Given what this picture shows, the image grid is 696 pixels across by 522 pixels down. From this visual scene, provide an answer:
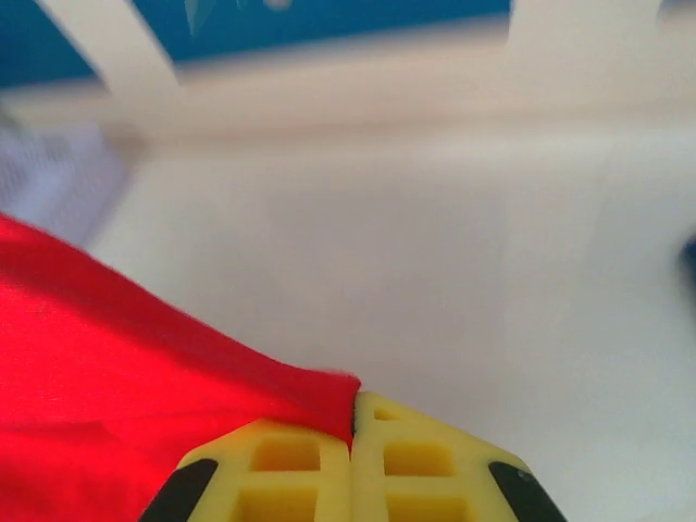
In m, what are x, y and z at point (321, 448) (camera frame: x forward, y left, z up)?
(0.069, 0.004, -0.030)

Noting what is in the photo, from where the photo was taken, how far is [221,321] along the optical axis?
0.49m

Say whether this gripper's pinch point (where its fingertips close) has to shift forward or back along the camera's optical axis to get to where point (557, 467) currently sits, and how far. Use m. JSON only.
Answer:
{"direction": "forward", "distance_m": 0.232}

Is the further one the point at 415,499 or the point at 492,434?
the point at 492,434

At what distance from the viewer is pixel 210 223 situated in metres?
0.58

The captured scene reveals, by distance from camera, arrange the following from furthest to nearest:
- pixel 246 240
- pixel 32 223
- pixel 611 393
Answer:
pixel 32 223
pixel 246 240
pixel 611 393

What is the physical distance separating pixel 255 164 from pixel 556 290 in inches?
17.15

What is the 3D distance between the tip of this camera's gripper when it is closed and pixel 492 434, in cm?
30.3

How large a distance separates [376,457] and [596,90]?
0.51 m

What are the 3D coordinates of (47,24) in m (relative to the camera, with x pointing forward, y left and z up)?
(0.542, 0.382, 0.303)

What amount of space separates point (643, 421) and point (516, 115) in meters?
0.34

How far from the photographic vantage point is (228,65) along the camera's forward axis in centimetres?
53.3

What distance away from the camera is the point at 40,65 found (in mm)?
606

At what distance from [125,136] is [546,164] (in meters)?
0.63

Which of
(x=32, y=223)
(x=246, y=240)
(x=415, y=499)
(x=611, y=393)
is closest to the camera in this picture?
(x=415, y=499)

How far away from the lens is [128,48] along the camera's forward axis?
1.784 ft

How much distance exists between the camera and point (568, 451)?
12.96 inches

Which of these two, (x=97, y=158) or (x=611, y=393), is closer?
(x=611, y=393)

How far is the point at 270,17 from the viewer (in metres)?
0.47

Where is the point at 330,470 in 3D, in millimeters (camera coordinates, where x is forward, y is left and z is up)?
(62, 2, -30)

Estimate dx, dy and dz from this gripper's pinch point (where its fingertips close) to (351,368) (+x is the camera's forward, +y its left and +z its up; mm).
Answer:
(322, -4, -71)

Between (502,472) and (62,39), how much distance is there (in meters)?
0.71

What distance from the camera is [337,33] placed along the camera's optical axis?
0.46 m

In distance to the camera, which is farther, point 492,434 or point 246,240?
point 246,240

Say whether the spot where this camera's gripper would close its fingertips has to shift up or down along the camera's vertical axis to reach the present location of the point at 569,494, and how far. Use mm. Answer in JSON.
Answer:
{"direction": "down", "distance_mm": 140}

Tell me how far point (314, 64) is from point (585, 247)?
14.14 inches

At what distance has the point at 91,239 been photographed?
631mm
